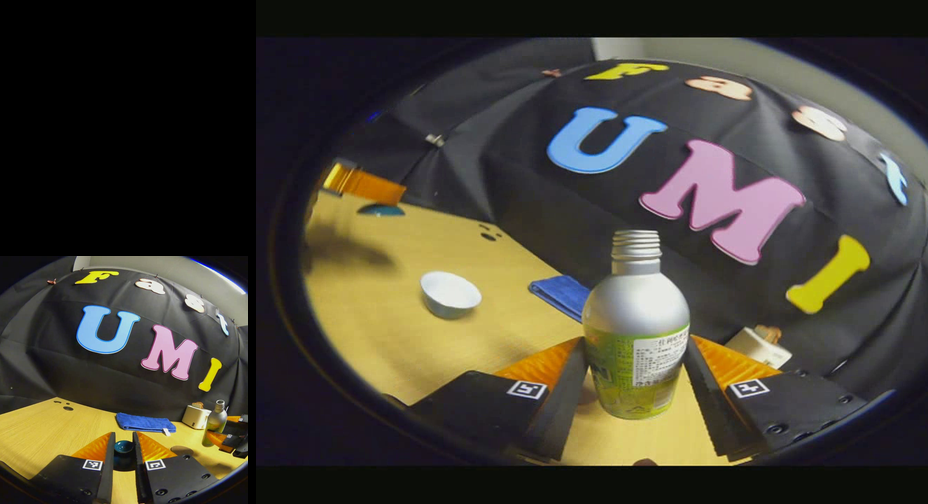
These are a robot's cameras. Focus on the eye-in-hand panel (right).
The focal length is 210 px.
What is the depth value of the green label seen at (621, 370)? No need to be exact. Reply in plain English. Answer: That's 100 mm.
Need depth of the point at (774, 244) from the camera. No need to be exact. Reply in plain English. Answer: Approximately 345 mm.
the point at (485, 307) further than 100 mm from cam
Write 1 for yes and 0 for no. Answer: 1
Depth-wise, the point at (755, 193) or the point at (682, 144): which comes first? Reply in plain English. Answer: The point at (755, 193), I think.
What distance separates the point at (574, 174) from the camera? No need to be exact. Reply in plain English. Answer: The depth is 527 mm.
